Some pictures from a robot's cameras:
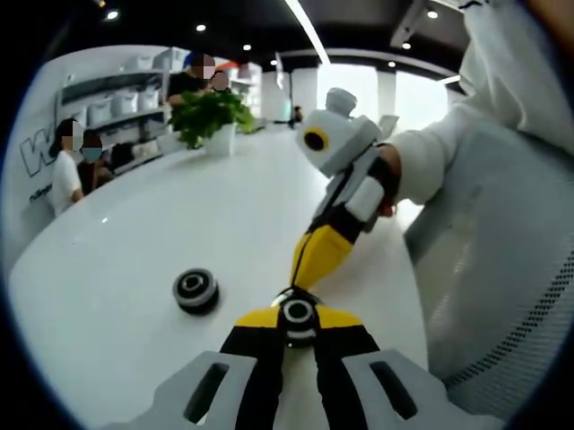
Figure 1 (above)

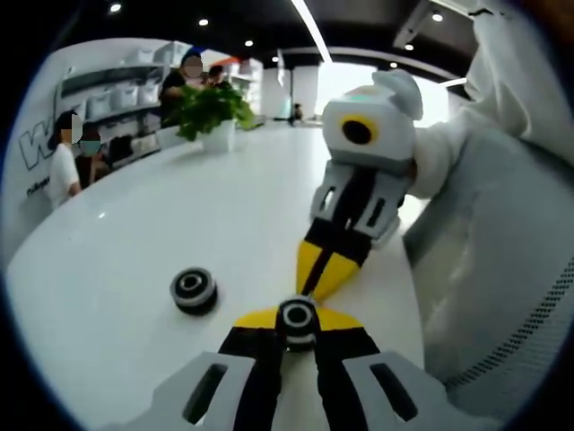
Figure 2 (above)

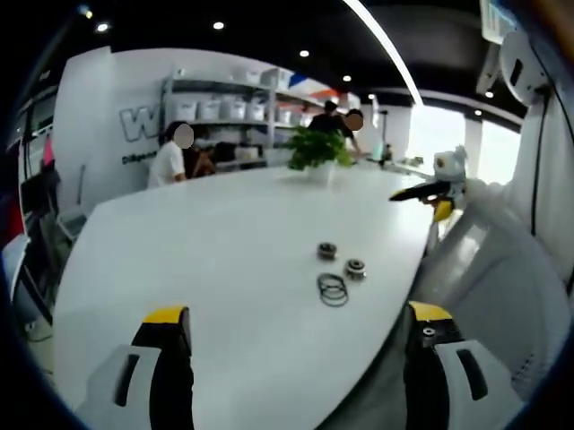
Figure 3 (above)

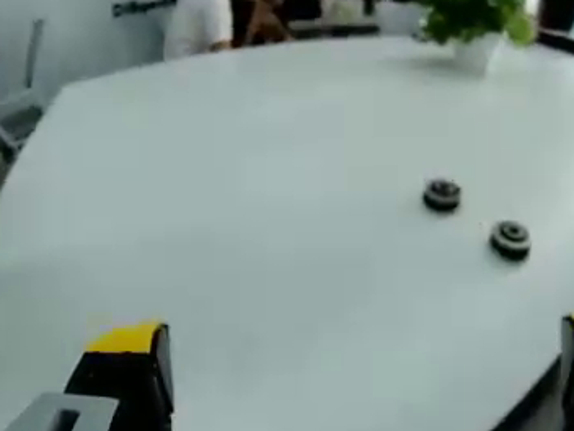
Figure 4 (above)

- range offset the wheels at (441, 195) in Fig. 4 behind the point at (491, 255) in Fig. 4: 0.050 m
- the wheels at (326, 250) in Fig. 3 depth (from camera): 0.356 m
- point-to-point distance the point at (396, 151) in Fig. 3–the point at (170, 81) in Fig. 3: 5.265 m
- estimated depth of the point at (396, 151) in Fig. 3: 4.485 m
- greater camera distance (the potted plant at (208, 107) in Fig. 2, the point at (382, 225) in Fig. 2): the potted plant at (208, 107) in Fig. 2
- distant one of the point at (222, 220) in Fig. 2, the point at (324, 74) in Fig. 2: the point at (324, 74) in Fig. 2
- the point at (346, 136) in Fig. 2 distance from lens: 0.127 m
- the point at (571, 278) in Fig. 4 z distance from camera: 0.236 m
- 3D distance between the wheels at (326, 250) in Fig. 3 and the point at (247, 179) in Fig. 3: 0.790 m
